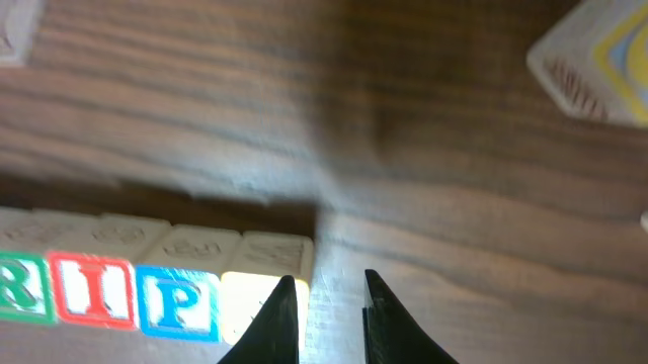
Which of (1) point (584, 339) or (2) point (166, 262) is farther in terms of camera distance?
(1) point (584, 339)

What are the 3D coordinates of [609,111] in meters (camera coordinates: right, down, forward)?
(0.086, -0.020, 0.097)

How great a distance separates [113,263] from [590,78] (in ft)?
0.517

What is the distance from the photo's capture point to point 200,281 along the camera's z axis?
111 mm

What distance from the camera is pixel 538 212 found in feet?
0.429

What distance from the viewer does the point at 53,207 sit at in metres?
0.138

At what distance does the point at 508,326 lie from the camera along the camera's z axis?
5.85 inches

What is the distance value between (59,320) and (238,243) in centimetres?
6.8

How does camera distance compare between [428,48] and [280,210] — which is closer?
[428,48]

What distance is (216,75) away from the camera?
11.9 cm

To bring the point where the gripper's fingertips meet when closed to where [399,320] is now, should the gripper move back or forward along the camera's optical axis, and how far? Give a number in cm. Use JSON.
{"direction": "back", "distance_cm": 2.9}

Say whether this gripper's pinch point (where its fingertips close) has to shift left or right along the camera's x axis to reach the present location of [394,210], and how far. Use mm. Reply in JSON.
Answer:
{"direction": "right", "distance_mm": 30}

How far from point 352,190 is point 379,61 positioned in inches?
1.94

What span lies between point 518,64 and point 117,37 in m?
0.142

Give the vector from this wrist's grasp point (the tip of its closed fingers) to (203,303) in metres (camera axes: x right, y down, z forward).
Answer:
(-0.041, 0.008, 0.019)

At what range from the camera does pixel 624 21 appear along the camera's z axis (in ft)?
0.270

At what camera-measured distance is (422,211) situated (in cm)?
13.3

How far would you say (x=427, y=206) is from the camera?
13.2cm

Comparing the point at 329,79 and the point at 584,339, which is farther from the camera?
the point at 584,339

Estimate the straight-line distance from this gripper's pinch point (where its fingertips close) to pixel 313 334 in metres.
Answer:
0.070

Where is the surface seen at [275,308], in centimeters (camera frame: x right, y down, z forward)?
(-1.0, 2.9, 7.3)

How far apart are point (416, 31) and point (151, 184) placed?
0.116 metres

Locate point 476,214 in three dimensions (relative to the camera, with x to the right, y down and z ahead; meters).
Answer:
(0.063, 0.014, 0.132)

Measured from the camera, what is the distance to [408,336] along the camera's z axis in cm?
6.0

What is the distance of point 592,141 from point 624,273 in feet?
0.207
